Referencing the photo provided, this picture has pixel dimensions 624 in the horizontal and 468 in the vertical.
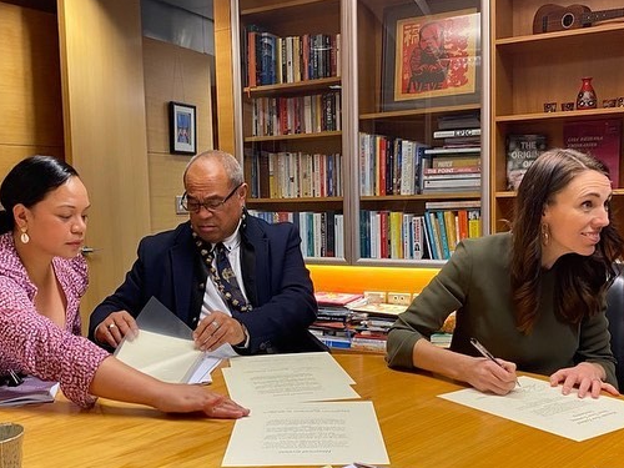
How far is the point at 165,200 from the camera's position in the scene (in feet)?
14.4

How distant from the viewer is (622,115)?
3008 millimetres

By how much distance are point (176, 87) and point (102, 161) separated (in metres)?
1.07

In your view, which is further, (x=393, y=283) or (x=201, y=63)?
(x=201, y=63)

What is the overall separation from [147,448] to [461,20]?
8.13 ft

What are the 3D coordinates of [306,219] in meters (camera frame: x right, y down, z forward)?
(-0.03, -0.07, 3.45)

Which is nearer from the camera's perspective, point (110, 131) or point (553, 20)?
point (553, 20)

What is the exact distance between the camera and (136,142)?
13.0ft

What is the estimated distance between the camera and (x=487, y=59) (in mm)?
3010

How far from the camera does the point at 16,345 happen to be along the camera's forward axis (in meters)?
1.41

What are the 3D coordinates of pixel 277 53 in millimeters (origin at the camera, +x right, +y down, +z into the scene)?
(-173, -902, 3489)

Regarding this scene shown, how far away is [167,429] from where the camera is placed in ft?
4.25

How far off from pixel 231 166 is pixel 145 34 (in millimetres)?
2396

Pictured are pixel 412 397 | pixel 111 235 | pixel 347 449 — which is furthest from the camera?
pixel 111 235

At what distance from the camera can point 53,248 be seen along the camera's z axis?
1738 mm

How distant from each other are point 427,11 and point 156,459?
2.56 metres

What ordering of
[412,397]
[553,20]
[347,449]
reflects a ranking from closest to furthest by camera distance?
[347,449], [412,397], [553,20]

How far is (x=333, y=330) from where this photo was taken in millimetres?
3098

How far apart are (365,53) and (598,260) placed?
70.6 inches

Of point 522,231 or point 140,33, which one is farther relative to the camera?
point 140,33

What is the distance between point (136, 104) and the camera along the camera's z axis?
13.0 feet

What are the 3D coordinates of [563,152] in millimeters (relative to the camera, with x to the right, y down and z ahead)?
(649, -209, 1831)

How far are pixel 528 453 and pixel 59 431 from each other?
0.85 m
